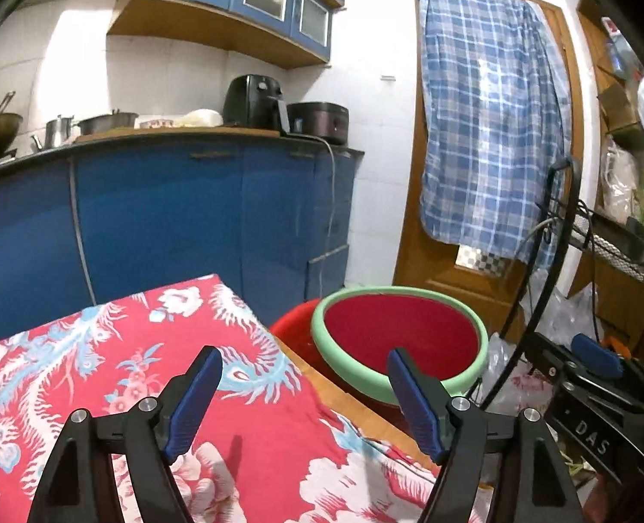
How far is pixel (274, 180) located from pixel (343, 418)?
a. 161.5cm
b. 18.1cm
c. 37.5cm
d. 77.9cm
Answer: d. 77.9cm
Assess if pixel (521, 343) is at a larger distance from the camera than pixel (510, 264).
a. No
b. Yes
Answer: a. No
Which has the lower depth value, pixel (281, 275) or pixel (188, 326)?
a. pixel (281, 275)
b. pixel (188, 326)
Answer: b. pixel (188, 326)
If I drew a straight line from pixel (510, 264) to pixel (281, 275), how long would it be?
a. 490.4cm
b. 101.8cm
c. 223.5cm
Answer: b. 101.8cm
From the camera's viewpoint, is pixel (84, 212) closer in than pixel (274, 180)?
a. No
b. Yes
Answer: b. Yes
How far is pixel (343, 418) from me, looking through this camera?
a. 17.2cm
b. 8.8cm
Answer: a. 17.2cm
